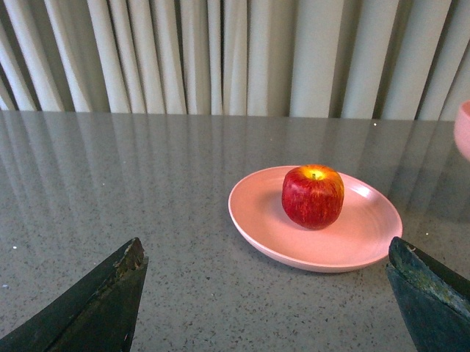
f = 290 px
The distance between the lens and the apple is thirty centimetres.
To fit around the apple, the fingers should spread seven centimetres.
